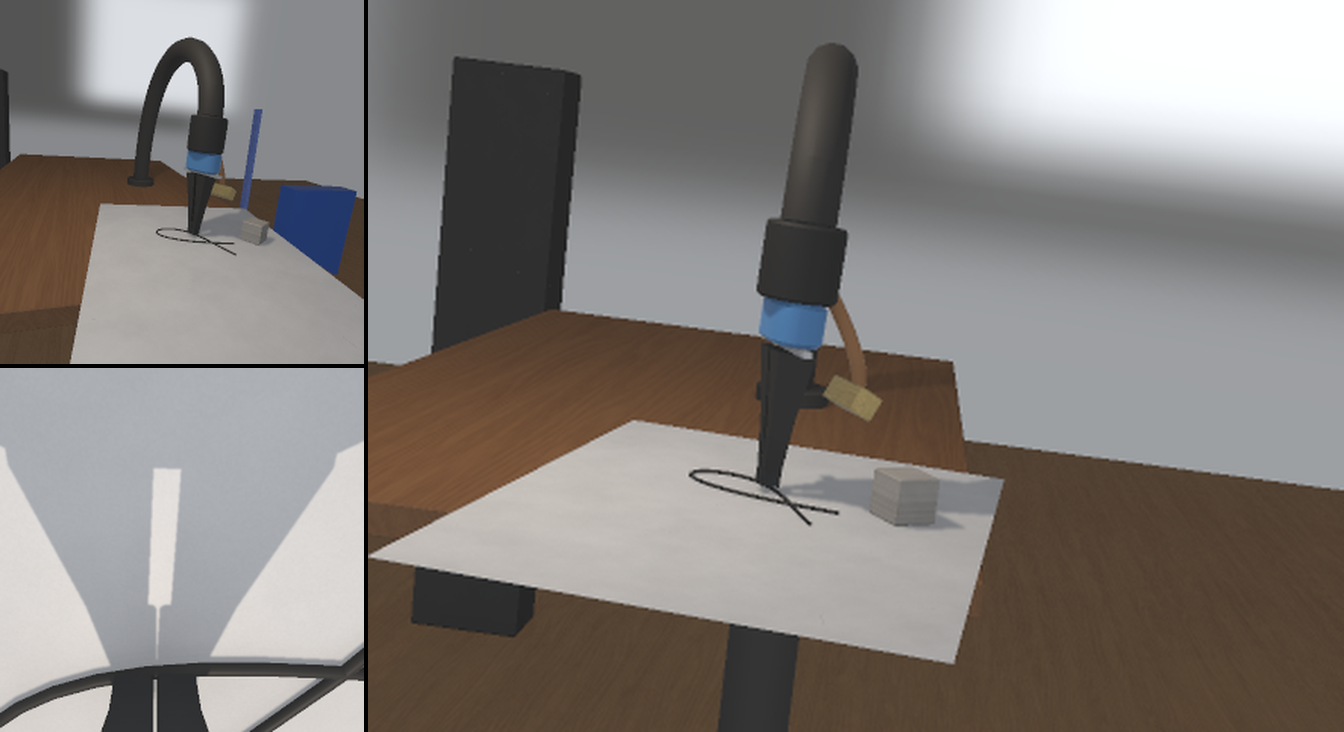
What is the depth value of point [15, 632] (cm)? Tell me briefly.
8.5 centimetres, roughly.
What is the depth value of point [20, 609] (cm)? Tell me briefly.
8.3 centimetres, roughly.
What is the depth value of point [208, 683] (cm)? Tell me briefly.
9.4 centimetres, roughly.
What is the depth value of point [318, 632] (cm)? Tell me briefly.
9.0 centimetres, roughly.
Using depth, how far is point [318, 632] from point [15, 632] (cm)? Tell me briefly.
7.3 centimetres or so.
